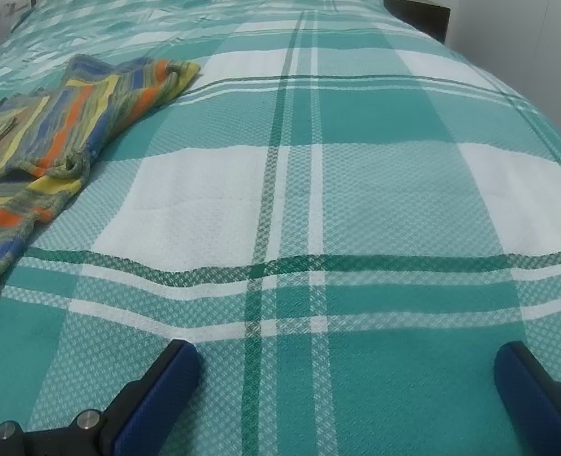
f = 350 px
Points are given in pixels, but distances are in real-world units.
How far off is the spot at (100, 142) from the spot at (132, 374)? Roughly is fine.
152 mm.
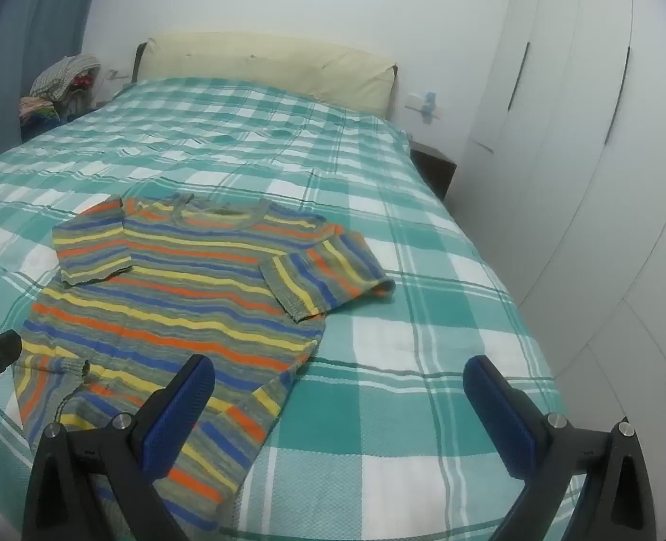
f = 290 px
How far off is the spot at (511, 374) from the spot at (469, 313)? Roughly is fine.
111 mm.
